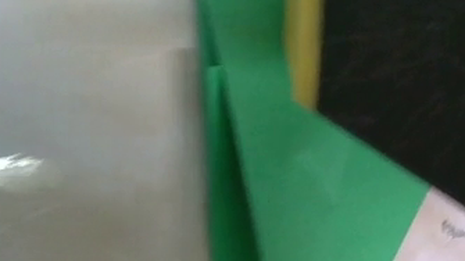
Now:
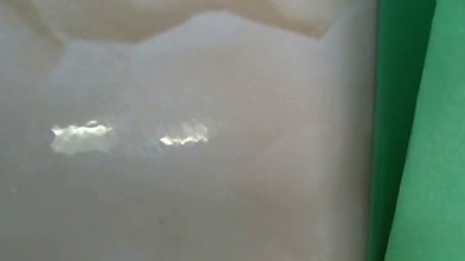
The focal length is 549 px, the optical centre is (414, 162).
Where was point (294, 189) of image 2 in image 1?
[138, 103]
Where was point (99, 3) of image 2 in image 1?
out of view
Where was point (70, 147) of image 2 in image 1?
out of view
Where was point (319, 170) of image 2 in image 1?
[160, 88]
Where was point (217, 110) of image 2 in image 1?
[57, 34]
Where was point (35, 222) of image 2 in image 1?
out of view
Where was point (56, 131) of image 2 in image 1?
out of view
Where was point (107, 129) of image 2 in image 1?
out of view
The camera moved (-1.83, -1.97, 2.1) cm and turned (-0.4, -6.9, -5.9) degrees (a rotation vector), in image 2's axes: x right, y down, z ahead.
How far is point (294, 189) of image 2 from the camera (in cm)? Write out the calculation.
In image 1: (138, 103)
Lens distortion: small
With the camera's turn undone = (138, 103) rotated by (0.4, 6.9, 5.9) degrees = (223, 79)
Shift in y = 79 − 189 = -110 px
Pixels from centre = 79 − 162 = -83 px
Depth = (focal length × move down − pixels from centre × move ahead) / shift = (549 × (-1.97) − (-83) × 2.1) / (-110) = (-1081.53 − (-174.3)) / (-110) = -907.23 / (-110) = 8.2 cm
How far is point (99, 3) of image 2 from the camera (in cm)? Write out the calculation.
In image 1: out of view, so can't triangulate
Depth ≈ 6.3 cm
